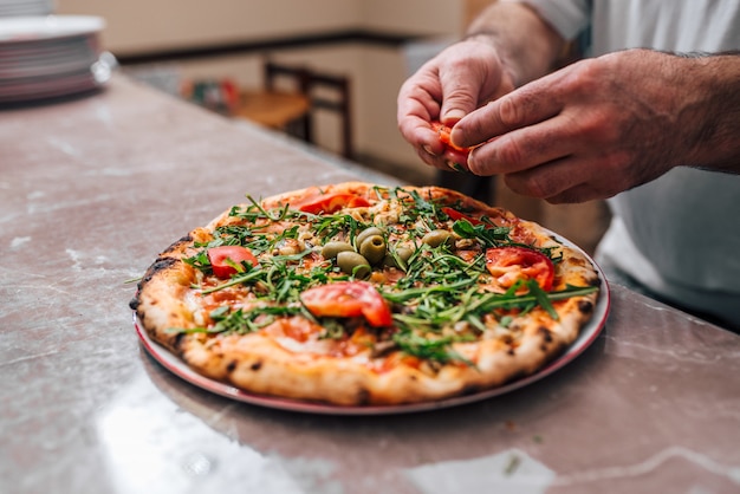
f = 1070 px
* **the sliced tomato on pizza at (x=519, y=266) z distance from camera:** 73 cm
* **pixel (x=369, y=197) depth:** 89 cm
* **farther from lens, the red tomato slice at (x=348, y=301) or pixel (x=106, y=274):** pixel (x=106, y=274)
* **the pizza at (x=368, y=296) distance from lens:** 67 cm
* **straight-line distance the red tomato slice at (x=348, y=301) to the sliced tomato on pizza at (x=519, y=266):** 13 cm
